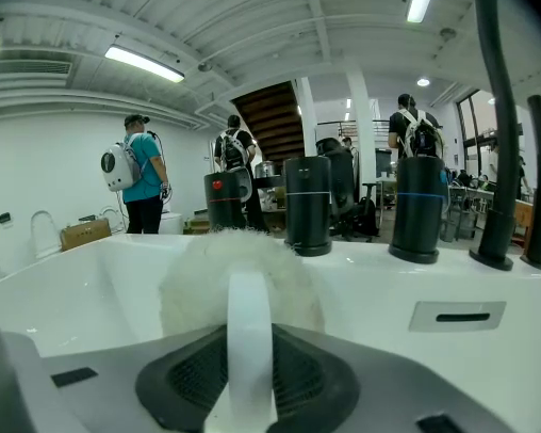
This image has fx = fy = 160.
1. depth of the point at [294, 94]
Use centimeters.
291.3
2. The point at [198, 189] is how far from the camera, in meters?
3.820
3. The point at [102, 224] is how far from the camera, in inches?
51.6
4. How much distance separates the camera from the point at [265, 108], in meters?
3.279
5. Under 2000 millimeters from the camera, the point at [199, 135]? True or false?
false
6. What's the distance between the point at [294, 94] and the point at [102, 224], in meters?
3.807
